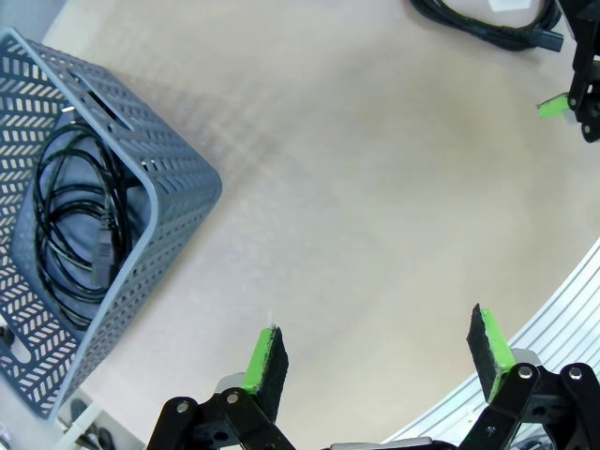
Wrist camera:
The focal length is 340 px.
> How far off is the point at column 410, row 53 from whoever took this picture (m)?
0.243 m.
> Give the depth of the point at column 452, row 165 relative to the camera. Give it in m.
0.259 m.
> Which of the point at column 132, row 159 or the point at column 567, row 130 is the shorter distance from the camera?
The point at column 132, row 159.
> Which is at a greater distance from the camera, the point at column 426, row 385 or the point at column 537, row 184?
The point at column 426, row 385.
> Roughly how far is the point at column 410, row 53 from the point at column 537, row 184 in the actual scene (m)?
0.160 m.
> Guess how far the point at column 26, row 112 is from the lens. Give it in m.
0.237 m.
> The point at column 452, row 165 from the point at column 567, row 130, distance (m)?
0.129 m.
